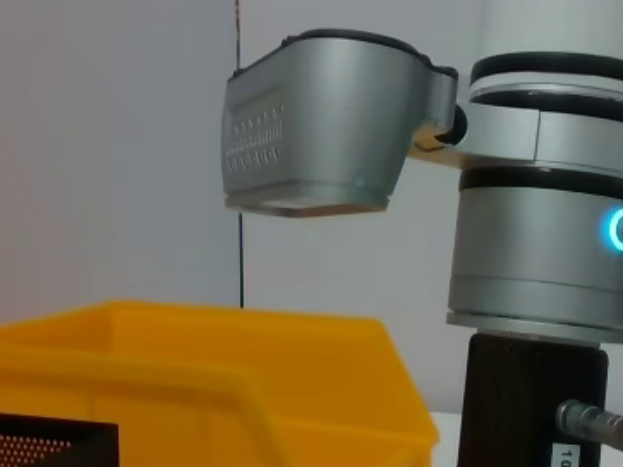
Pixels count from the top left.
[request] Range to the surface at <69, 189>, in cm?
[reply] Around 70.8 centimeters.
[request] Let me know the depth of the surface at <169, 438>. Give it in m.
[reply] Depth: 0.476 meters.
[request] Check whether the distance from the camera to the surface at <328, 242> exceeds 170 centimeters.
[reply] No
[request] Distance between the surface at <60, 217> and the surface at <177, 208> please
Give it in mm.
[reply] Looks like 139 millimeters.
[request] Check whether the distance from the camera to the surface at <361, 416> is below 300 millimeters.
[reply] No
